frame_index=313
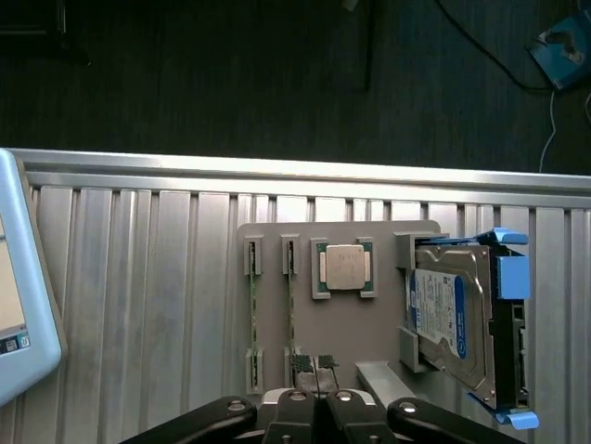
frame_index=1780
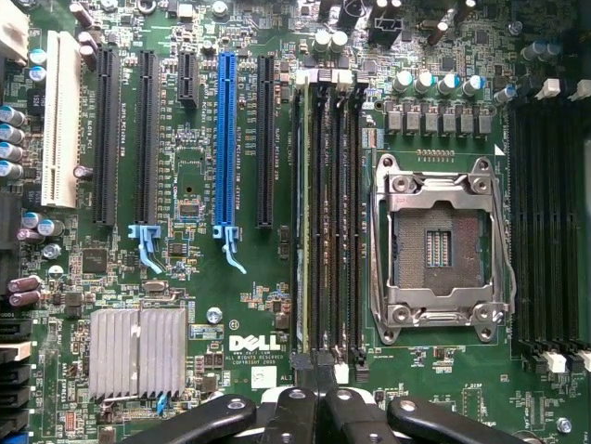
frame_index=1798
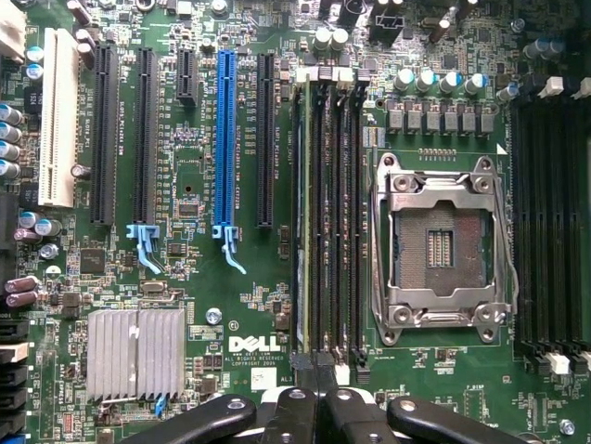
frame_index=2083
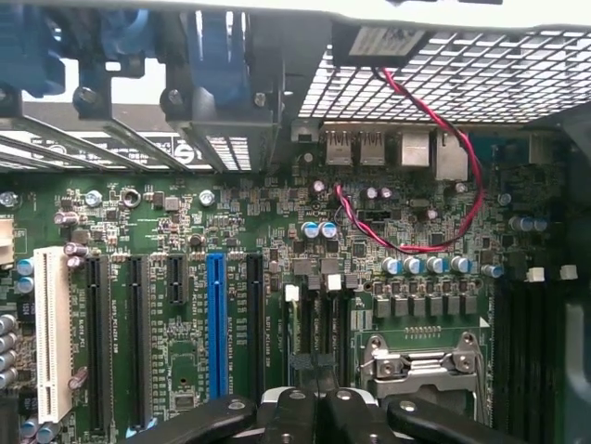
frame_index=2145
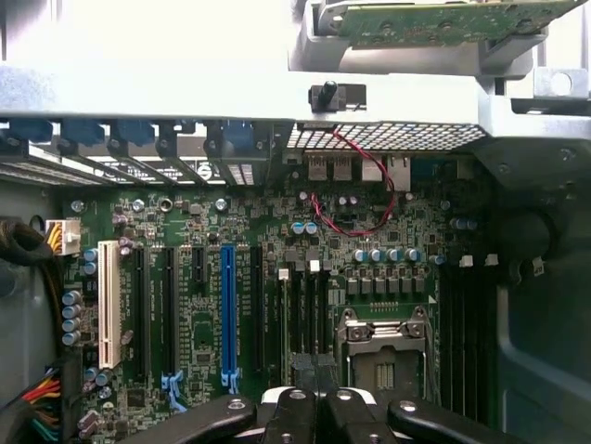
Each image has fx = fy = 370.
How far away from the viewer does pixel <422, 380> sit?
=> 28.1 cm.
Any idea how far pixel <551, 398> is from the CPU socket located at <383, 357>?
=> 11.0 cm.
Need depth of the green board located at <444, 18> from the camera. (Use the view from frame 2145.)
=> 24.0 cm.
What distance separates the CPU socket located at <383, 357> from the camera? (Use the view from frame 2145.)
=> 27.8 cm.
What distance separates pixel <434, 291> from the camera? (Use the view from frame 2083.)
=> 21.4 cm.
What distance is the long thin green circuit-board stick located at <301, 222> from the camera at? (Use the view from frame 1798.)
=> 19.3 cm.
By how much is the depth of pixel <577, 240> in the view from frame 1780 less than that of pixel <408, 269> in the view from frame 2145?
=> 7.2 cm.
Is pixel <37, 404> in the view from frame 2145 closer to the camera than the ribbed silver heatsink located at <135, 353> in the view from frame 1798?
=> No.
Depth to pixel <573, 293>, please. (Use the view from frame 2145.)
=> 22.4 cm.
